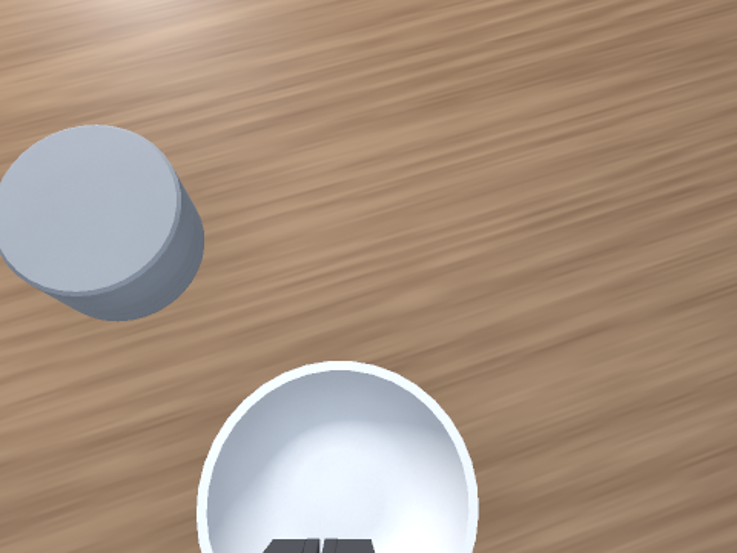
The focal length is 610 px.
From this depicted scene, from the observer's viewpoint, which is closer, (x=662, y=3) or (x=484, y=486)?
(x=484, y=486)

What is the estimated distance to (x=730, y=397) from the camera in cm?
23.0

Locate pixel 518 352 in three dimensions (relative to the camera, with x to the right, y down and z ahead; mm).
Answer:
(56, 29, 230)

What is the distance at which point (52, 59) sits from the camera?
25.5 cm

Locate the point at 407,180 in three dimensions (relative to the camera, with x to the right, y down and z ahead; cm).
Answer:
(1.6, -3.9, 24.8)

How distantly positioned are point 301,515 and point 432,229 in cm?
11.6

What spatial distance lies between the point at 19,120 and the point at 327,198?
0.128 meters

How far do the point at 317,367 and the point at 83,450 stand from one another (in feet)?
0.295

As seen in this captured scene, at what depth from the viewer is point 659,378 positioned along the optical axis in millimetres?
230

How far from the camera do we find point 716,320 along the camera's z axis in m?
0.238

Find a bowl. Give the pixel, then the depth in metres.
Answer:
(338,466), 0.212 metres

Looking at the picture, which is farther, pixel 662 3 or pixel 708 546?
pixel 662 3

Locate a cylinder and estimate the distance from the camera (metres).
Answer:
[99,223], 0.194 metres

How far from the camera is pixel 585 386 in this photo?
22.8 cm

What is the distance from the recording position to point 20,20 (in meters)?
0.259

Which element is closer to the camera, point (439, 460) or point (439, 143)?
point (439, 460)

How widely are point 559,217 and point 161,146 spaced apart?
163mm

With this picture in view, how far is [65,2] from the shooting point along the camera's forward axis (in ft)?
0.861

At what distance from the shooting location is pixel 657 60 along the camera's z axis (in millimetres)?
270
